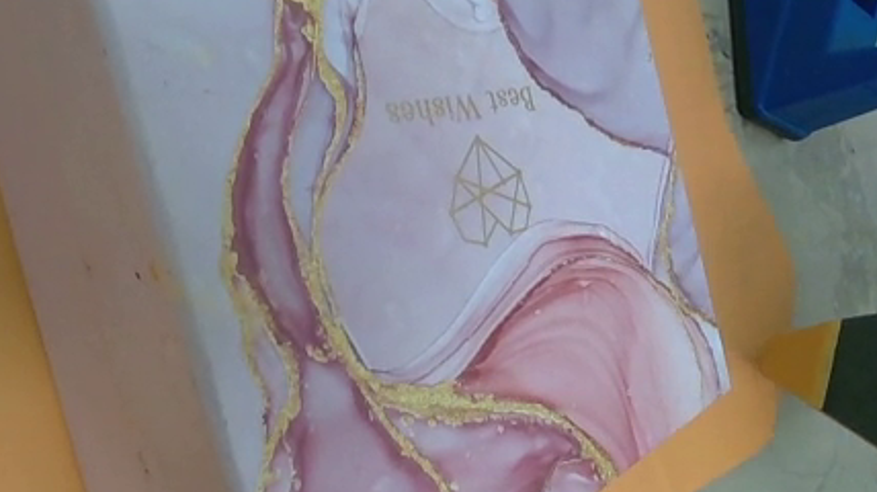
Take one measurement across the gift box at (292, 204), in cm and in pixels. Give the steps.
Real size ≈ 15.9 cm
Endpoints: (26, 279), (664, 101)
Size in the image = √((664 - 26)² + (279 - 101)²) = 662 px
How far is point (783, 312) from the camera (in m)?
0.403
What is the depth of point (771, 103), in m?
0.387
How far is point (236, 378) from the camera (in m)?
0.118
